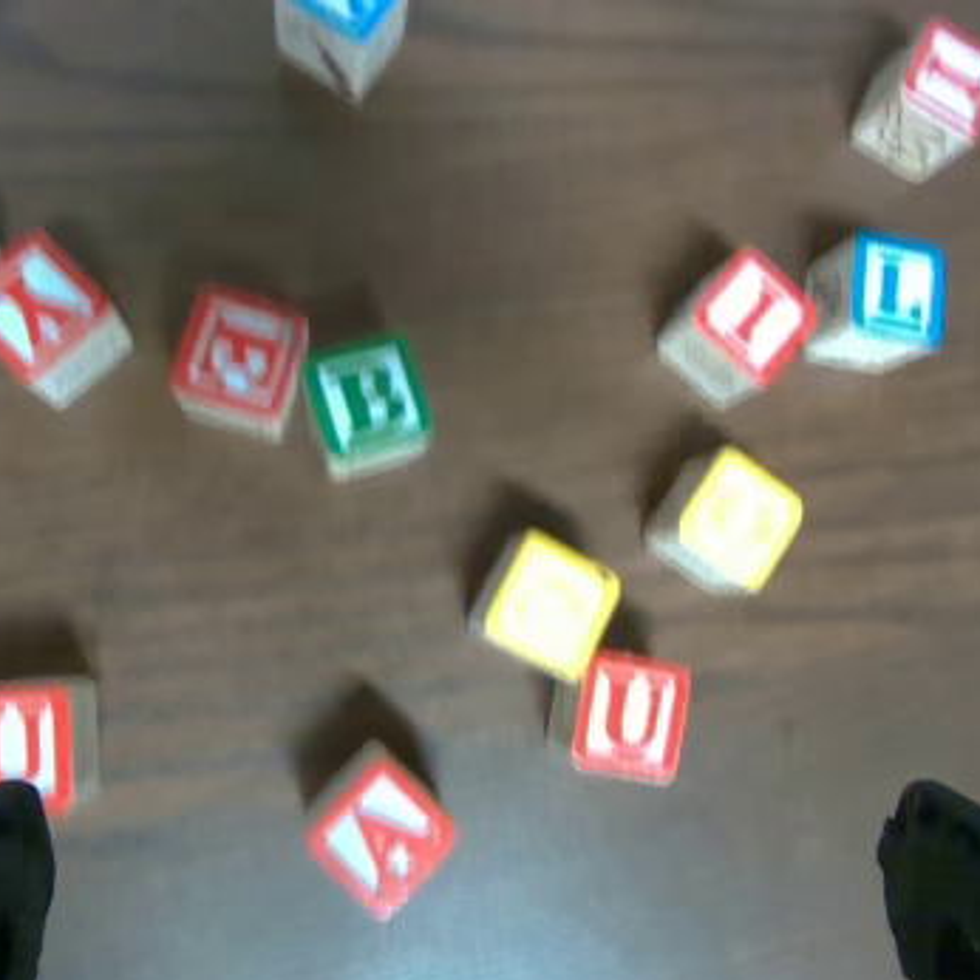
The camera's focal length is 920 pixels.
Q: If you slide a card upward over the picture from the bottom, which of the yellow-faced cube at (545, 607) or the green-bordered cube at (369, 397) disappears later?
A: the green-bordered cube
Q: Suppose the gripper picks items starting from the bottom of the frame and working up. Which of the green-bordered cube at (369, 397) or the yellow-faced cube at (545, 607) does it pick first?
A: the yellow-faced cube
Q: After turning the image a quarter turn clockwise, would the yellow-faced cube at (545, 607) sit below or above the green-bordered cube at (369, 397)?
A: below
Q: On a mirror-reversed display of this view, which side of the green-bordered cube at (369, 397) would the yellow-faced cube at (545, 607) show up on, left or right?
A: left
